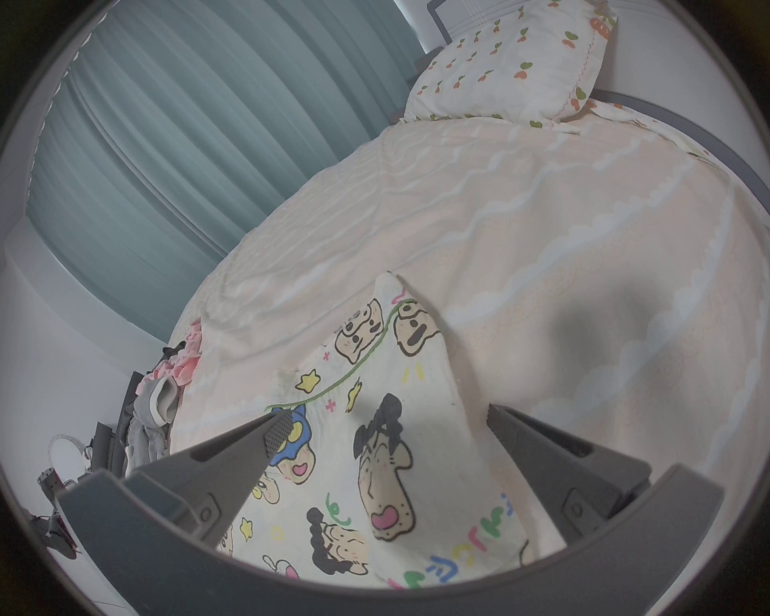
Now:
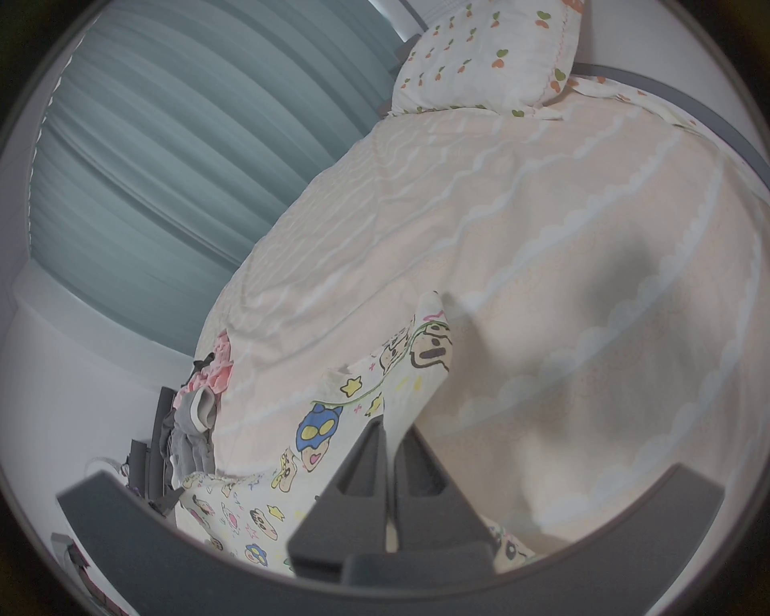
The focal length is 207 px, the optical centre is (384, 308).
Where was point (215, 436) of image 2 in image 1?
[173, 432]
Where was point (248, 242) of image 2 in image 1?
[241, 232]
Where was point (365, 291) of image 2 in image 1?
[355, 284]
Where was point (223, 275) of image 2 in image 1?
[209, 264]
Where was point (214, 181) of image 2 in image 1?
[215, 165]
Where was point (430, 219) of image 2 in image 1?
[438, 211]
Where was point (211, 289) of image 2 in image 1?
[196, 276]
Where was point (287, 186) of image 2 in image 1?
[288, 179]
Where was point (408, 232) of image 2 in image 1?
[411, 224]
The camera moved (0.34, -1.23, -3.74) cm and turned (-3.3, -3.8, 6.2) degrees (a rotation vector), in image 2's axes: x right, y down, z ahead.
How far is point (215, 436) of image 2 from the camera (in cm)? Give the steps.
In image 1: (173, 432)
Lens distortion: too large to triangulate
Estimated depth ≈ 34.2 cm
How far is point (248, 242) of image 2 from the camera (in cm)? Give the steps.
In image 1: (241, 232)
Lens distortion: too large to triangulate
Estimated depth ≈ 120.9 cm
